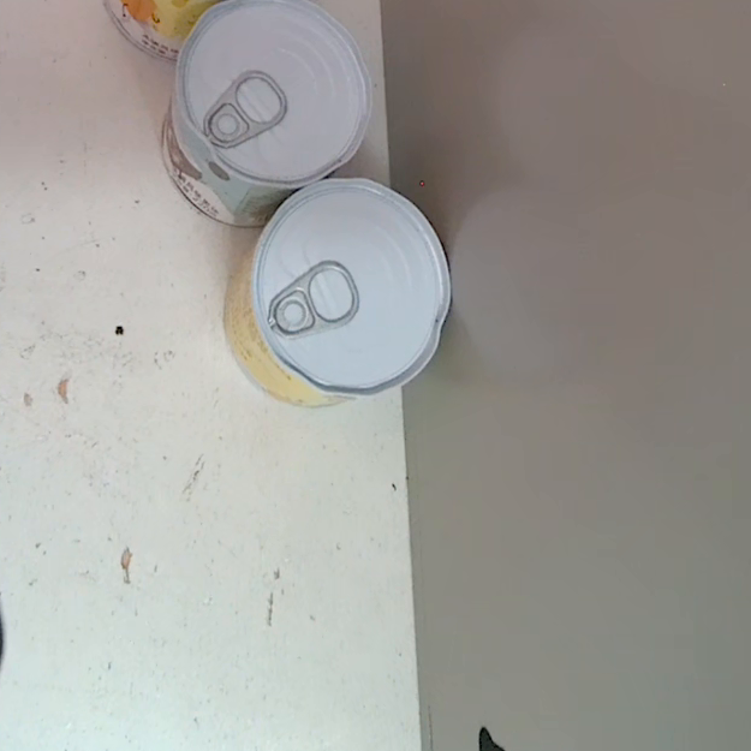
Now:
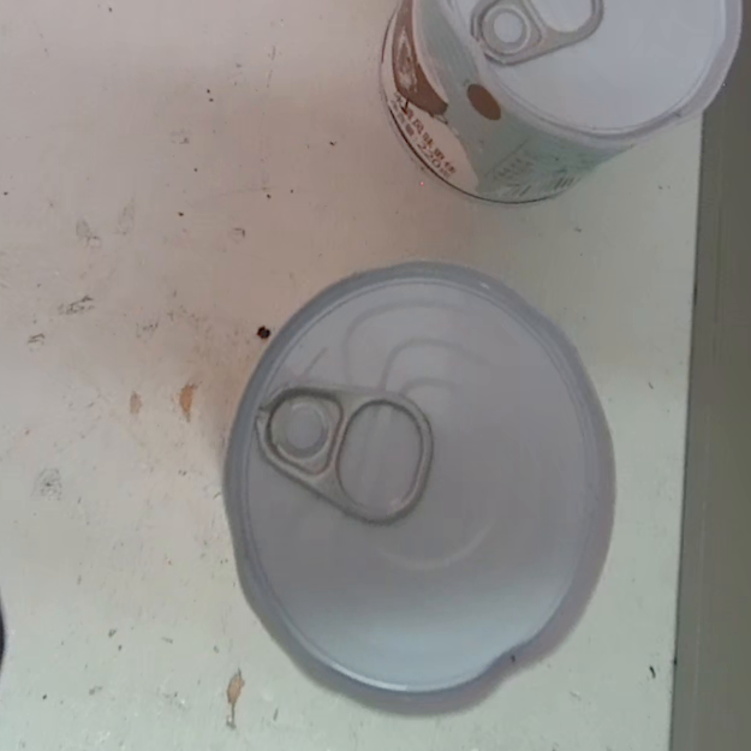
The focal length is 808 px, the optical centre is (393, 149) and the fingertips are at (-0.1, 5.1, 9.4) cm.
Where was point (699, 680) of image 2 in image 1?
[418, 482]
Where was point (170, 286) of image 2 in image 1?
[38, 319]
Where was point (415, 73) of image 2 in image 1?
[179, 155]
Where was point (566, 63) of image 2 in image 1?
[266, 140]
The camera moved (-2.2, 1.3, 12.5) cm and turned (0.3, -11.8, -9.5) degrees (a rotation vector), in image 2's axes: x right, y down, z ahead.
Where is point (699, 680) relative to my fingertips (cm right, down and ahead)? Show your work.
In image 1: (418, 482)
Lens distortion: small
Without the rotation = (418, 482) rotated by (-0.3, 11.8, 9.5) degrees = (530, 508)
Parallax in y = 508 - 680 = -172 px
Pixels from centre = 508 - 149 = 359 px
Depth = (focal length × move down - pixels from centre × move ahead) / parallax = (808 × 1.3 - 359 × 12.5) / (-172) = (1050.4 - 4487.5) / (-172) = -3437.1 / (-172) = 20.0 cm
Right of the camera ≈ 7.6 cm
Down from the camera ≈ 12.3 cm
From the fingertips = (right, down, depth) - fingertips = (7.6, 12.3, 20.0) - (-0.1, 5.1, 9.4) = (7.7, 7.2, 10.6) cm
Would closing now pinch that exact spot? no
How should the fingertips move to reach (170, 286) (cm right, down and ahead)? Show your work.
In image 1: (38, 319)
Lens distortion: small
Without the rotation = (38, 319) rotated by (-0.3, 11.8, 9.5) degrees = (200, 268)
Parallax in x = 200 - 170 = 30 px
Pixels from centre = 200 - 393 = -193 px
Depth = (focal length × move right - pixels from centre × move ahead) / parallax = (808 × (-2.2) - (-193) × 12.5) / 30 = (-1777.6 - (-2412.5)) / 30 = 634.9 / 30 = 21.2 cm
Right of the camera ≈ -5.9 cm
Down from the camera ≈ 3.3 cm
From the fingertips = (right, down, depth) - fingertips = (-5.9, 3.3, 21.2) - (-0.1, 5.1, 9.4) = (-5.8, -1.8, 11.8) cm
Would closing now pinch that exact spot? no
